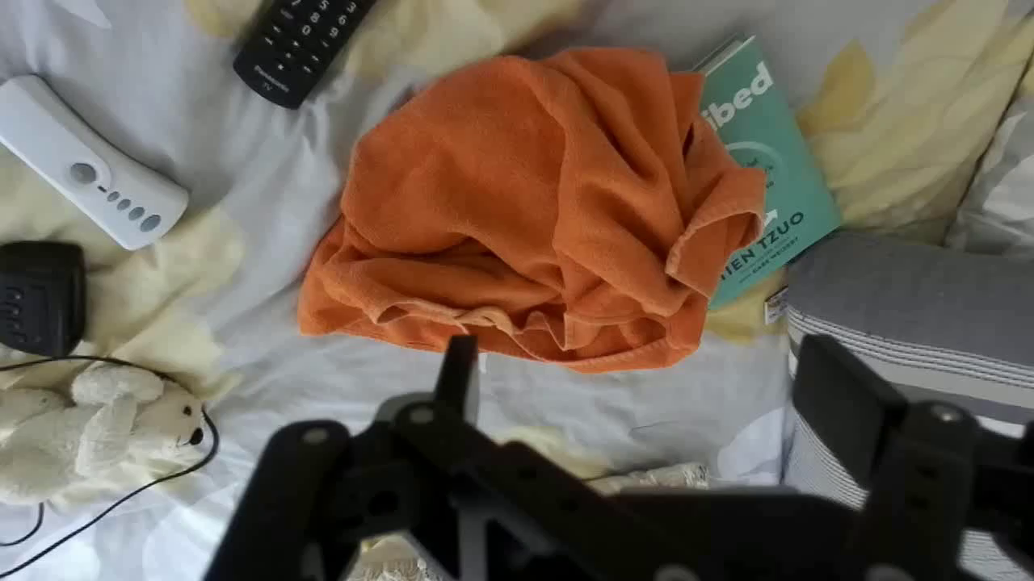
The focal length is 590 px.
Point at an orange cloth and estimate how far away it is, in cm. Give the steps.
Location: (500, 186)
Opposite edges: (348, 175), (759, 232)
Apparent span = √((759 − 348)² + (232 − 175)²) = 415 px
True span ≈ 31.3 cm
Distance from the camera = focal length × true span ÷ apparent span = 590 × 31.3 ÷ 415 = 44.5 cm
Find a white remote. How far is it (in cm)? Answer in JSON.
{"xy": [90, 164], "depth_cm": 41.6}
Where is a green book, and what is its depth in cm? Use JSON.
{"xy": [779, 177], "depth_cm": 54.7}
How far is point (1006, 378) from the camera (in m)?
0.508
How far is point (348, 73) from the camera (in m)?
0.432
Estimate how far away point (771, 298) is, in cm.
67.0
